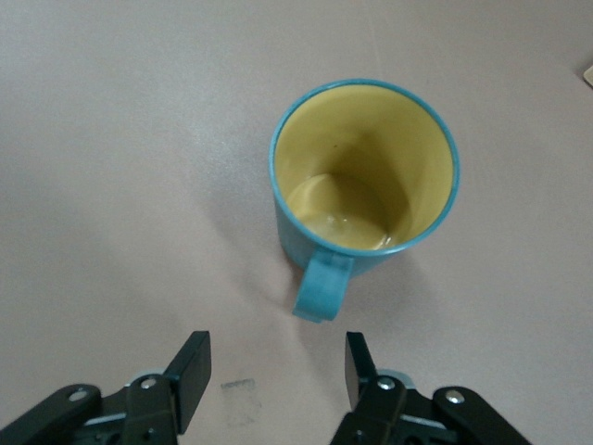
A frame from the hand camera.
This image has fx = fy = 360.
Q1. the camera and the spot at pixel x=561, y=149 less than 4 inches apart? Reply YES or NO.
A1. NO.

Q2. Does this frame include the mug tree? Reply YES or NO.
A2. NO.

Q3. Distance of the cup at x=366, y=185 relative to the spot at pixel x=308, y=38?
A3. Roughly 5.3 inches.

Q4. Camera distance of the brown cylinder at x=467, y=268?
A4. No brown cylinder in this image.

